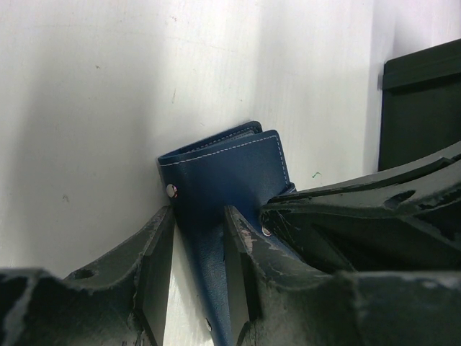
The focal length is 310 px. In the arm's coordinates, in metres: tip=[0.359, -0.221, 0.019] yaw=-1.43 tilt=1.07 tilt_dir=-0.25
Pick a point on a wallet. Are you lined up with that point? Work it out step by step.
Wallet: pixel (227, 171)
Spot straight below the gripper: (197, 212)
Error right in the image ≈ 0.015 m
Error up in the image ≈ 0.020 m
Image right, in the arm's axes = (cos(yaw), sin(yaw)) = (cos(-1.43), sin(-1.43)) = (0.140, -0.990)
Image up, in the arm's axes = (-sin(yaw), cos(yaw)) = (0.990, 0.140)
Move = error right × image right + error up × image up = 0.015 × (0.140, -0.990) + 0.020 × (0.990, 0.140) = (0.022, -0.012) m
New position = tip + move = (0.359, -0.221) + (0.022, -0.012) = (0.381, -0.233) m
Length of the move = √(0.022² + (-0.012)²) = 0.025 m
Lined up (within 0.02 m)? 0.025 ≥ 0.02, so no
